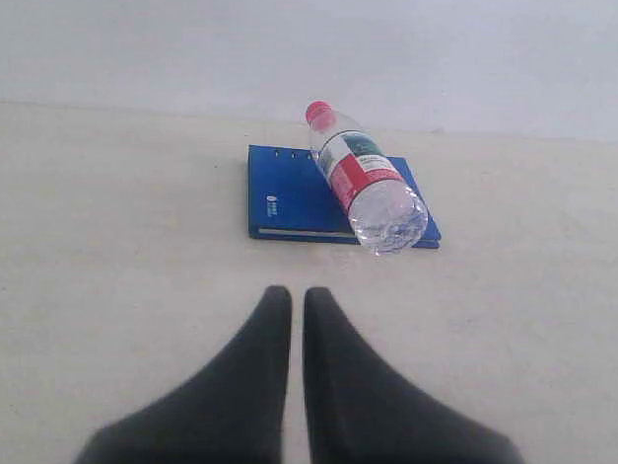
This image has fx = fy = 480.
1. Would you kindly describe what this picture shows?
A clear plastic bottle with a reddish-pink cap and a red, white and green label rests on a flat blue object like a notebook or binder, on a pale surface, with dark gripper fingers at the bottom edge.
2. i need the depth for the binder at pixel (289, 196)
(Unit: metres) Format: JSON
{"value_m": 0.500}
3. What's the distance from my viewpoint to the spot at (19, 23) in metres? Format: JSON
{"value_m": 0.571}
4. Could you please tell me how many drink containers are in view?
There is one drink container in view.
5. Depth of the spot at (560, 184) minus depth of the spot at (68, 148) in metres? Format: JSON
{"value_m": 0.113}
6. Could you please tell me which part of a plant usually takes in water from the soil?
The roots
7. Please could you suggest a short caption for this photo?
Bottle resting on a blue notebook-like object
